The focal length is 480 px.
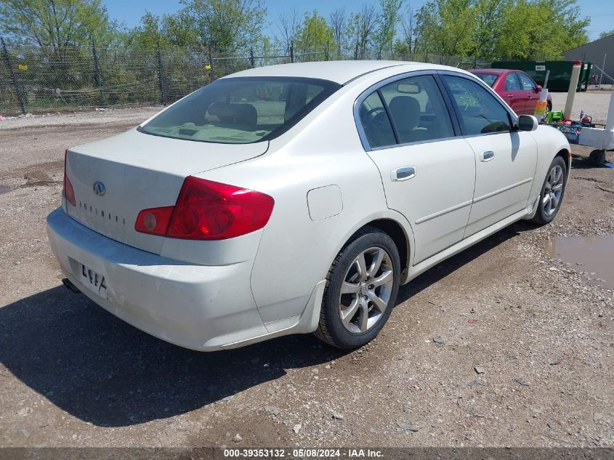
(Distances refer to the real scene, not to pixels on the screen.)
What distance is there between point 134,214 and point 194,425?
3.56ft

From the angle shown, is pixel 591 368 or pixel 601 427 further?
pixel 591 368

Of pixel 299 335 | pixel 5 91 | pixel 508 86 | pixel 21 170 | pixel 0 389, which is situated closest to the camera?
pixel 0 389

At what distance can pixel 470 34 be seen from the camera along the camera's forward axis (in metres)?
49.5

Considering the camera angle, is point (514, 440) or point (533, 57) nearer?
point (514, 440)

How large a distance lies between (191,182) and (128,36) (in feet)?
130

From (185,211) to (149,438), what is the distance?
1.09 m

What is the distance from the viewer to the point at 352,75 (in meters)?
3.04

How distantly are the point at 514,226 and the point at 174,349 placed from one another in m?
3.87

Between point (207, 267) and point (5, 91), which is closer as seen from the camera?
point (207, 267)

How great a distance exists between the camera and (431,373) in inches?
109

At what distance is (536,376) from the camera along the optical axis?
2719 mm

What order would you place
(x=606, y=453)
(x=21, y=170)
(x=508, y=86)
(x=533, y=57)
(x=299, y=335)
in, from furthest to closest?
(x=533, y=57), (x=508, y=86), (x=21, y=170), (x=299, y=335), (x=606, y=453)

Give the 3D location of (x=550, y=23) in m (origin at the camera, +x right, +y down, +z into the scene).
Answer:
(26.03, -22.07, 51.41)

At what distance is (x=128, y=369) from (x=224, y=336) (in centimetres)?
86

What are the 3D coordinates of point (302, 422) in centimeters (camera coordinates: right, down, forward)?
(-2, 96, 239)

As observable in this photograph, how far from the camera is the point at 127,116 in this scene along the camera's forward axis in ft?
57.0

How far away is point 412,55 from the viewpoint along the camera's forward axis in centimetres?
3725

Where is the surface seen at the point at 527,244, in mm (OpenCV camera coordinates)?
(2147, 142, 4688)

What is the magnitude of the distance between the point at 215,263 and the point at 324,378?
102cm

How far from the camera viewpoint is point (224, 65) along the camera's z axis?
2245 centimetres

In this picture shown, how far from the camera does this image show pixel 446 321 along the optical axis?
10.9ft

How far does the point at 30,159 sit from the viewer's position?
8.77 metres
